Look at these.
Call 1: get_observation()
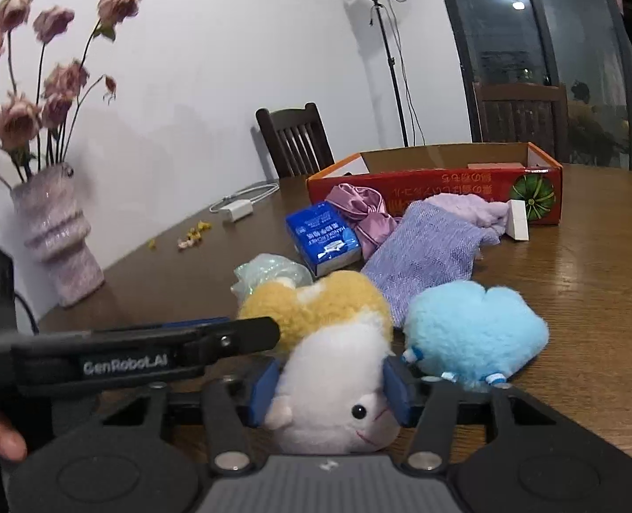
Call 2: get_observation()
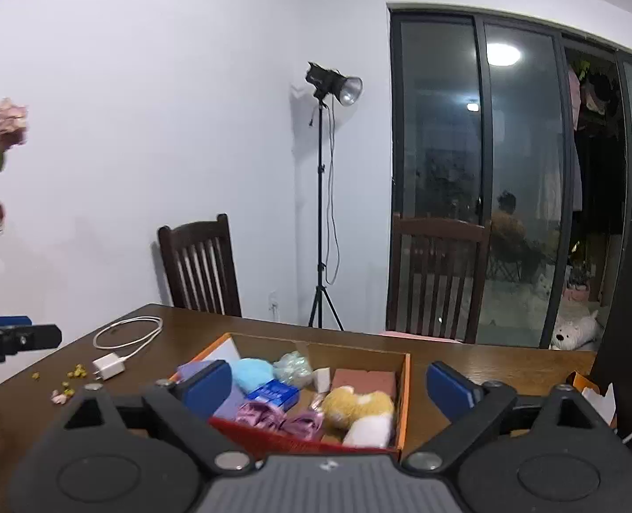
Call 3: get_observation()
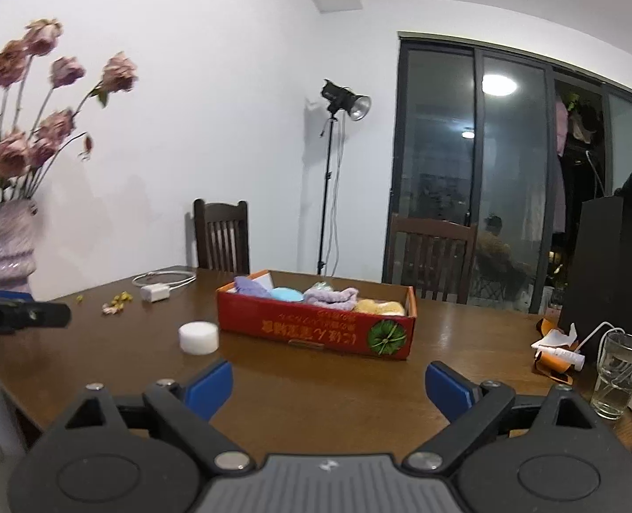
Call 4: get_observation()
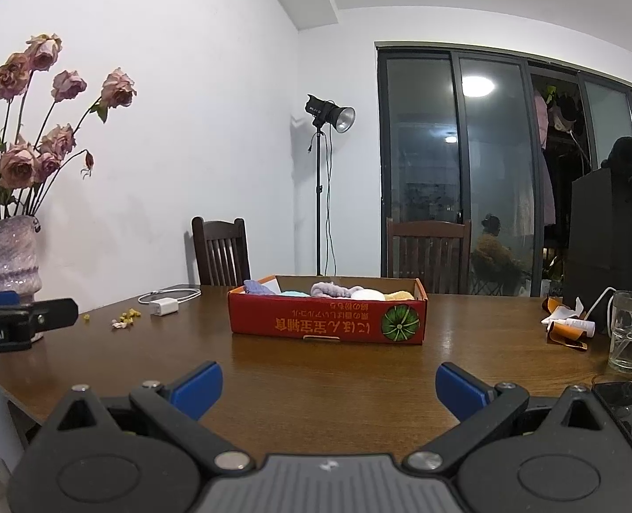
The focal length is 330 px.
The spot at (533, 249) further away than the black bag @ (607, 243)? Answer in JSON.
{"value": true}

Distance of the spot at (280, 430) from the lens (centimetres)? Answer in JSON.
{"value_cm": 26.4}

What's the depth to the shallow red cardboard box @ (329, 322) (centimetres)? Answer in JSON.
{"value_cm": 50.2}

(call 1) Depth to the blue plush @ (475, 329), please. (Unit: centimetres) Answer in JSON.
{"value_cm": 15.4}

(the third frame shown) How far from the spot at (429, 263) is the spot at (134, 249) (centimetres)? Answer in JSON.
{"value_cm": 121.7}

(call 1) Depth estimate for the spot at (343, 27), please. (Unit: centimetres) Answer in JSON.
{"value_cm": 161.4}

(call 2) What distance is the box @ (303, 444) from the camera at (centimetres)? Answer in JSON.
{"value_cm": 31.0}

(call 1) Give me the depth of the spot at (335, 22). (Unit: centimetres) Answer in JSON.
{"value_cm": 153.3}

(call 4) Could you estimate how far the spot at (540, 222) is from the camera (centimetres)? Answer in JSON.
{"value_cm": 193.4}

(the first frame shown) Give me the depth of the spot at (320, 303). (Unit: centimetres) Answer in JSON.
{"value_cm": 15.8}

